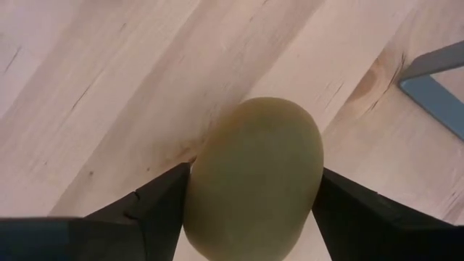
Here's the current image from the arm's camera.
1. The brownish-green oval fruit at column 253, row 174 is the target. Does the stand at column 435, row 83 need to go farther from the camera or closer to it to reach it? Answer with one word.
Closer
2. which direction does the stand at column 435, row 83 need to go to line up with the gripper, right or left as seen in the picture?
Left
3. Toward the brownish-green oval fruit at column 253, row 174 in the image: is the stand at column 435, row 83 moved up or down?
Down
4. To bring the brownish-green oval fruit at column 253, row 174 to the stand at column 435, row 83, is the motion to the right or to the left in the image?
Right
